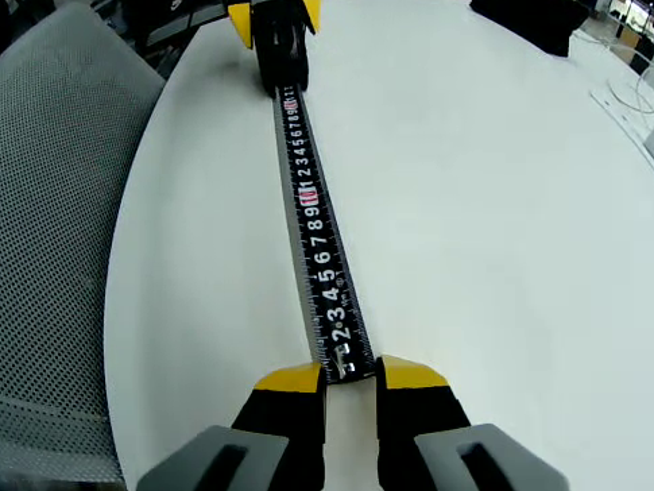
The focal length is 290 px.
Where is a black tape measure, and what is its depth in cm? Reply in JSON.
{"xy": [329, 304], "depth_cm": 13.3}
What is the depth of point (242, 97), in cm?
24.7
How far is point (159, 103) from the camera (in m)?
0.265
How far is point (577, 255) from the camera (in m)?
0.146
